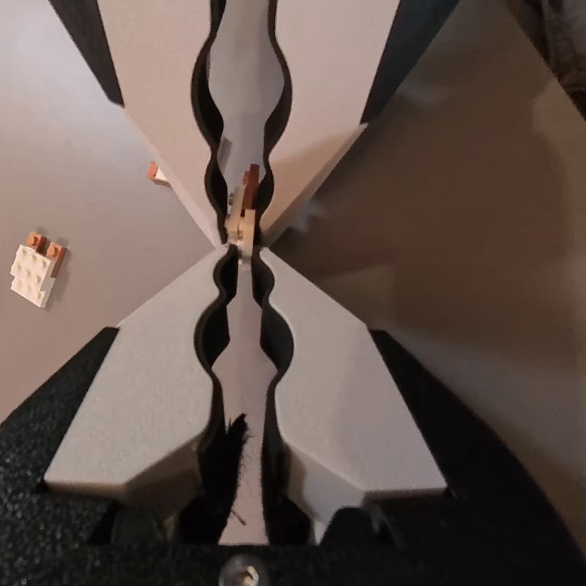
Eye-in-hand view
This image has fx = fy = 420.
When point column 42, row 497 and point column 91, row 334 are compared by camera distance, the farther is point column 91, row 334.
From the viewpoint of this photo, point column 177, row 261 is 17.3 centimeters away.
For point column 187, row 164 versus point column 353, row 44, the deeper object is point column 187, row 164.
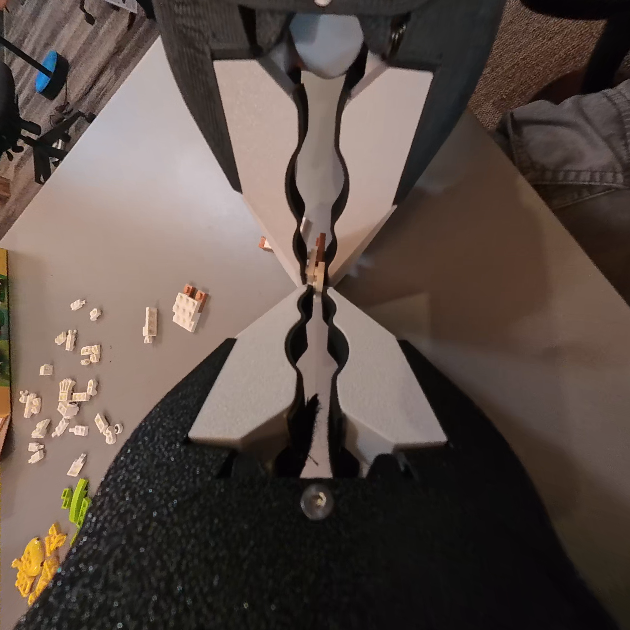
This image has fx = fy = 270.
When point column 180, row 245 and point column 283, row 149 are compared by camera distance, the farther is point column 180, row 245.
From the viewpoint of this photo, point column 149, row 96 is 28.4 centimeters away.
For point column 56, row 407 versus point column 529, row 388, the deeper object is point column 56, row 407.
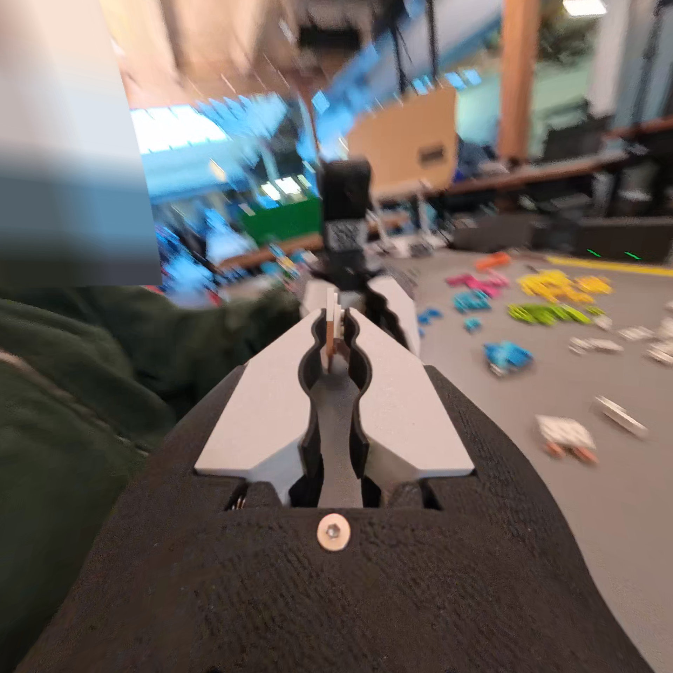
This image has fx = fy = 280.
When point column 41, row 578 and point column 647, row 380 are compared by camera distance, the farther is point column 647, row 380.
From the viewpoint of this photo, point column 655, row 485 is 16.2 centimeters away.
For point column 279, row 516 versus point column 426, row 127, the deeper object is point column 426, row 127.
